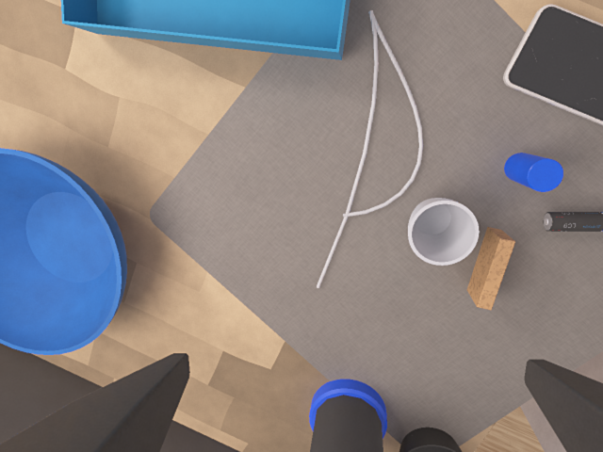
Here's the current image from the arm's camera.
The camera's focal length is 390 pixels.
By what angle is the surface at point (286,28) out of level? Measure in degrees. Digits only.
0

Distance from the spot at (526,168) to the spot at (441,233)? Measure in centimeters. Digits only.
9.7

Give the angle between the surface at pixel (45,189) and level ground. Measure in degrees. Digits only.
40

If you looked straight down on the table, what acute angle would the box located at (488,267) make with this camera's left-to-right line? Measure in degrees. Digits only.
80

